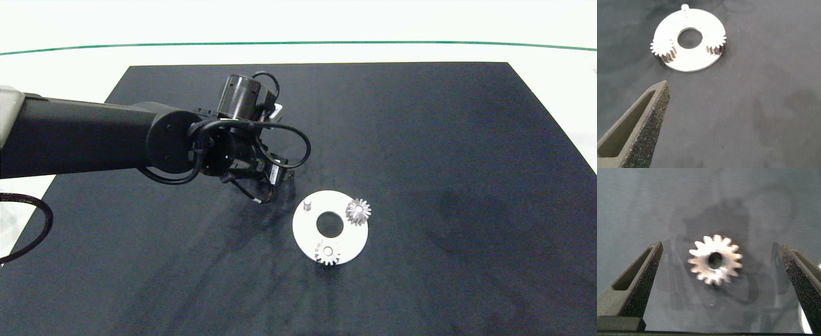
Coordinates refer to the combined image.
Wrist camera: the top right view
Input: Depth-wise, which is further back, the spot at column 599, row 159 or the disc seen at column 689, row 40?
Output: disc seen at column 689, row 40
Input: Would you say the spot at column 700, row 148 sits under 200 mm away from the camera? Yes or no?
Output: no
Input: Estimate the true distance between the spot at column 723, row 124 and the disc seen at column 689, row 40. (in millimetres) Roughly is fine. Leave out the unit.
Output: 182
